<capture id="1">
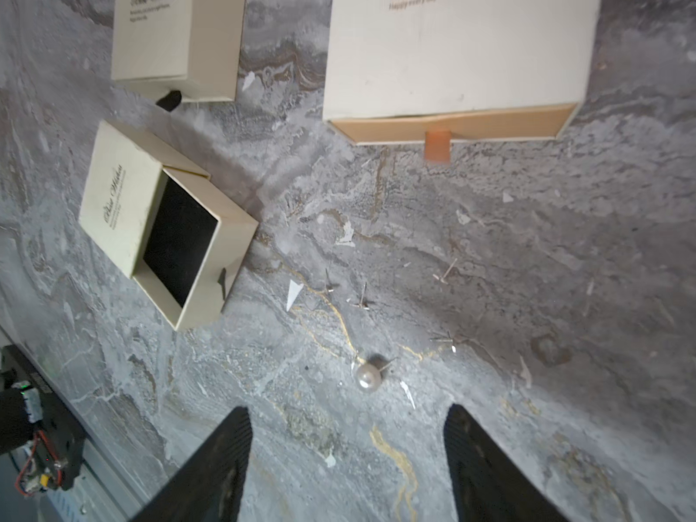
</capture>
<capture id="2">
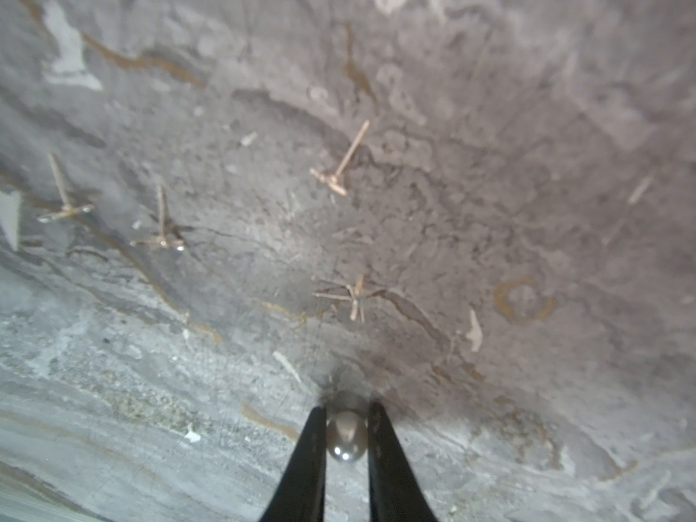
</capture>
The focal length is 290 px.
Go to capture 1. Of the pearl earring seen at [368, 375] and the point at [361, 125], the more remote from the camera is the pearl earring seen at [368, 375].
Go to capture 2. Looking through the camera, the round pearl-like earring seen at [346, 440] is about 87 millimetres away.
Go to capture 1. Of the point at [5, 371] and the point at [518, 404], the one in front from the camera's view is the point at [518, 404].
